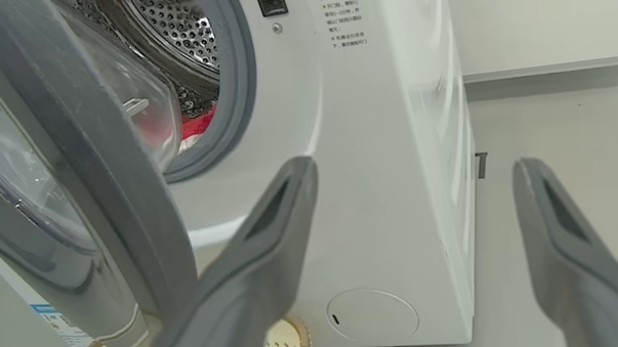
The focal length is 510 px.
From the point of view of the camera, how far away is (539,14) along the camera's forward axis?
3.053 ft

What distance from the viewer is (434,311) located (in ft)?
1.88

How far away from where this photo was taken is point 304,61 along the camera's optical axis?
44.9 cm

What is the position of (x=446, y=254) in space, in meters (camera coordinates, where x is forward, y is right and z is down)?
(0.518, 0.145, 0.086)

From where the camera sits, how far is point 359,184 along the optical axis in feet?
1.61

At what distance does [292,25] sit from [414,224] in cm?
22.7

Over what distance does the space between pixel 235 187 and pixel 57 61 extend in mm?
322

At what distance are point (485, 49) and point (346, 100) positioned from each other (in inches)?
26.69

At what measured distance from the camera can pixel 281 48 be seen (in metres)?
0.45

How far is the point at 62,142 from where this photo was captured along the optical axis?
0.809 ft

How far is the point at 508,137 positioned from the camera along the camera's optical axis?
95.6 centimetres

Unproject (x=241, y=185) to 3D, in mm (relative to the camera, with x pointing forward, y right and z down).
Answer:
(551, -70, 12)

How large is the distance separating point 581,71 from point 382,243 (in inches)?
32.87

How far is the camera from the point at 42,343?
919 millimetres

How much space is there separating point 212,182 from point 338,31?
23.3 centimetres

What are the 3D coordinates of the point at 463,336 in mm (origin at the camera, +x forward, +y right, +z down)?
(589, 187, 199)

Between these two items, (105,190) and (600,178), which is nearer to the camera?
(105,190)

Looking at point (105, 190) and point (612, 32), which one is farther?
point (612, 32)

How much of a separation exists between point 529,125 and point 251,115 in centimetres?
69.0

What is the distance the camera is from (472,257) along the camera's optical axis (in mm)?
685
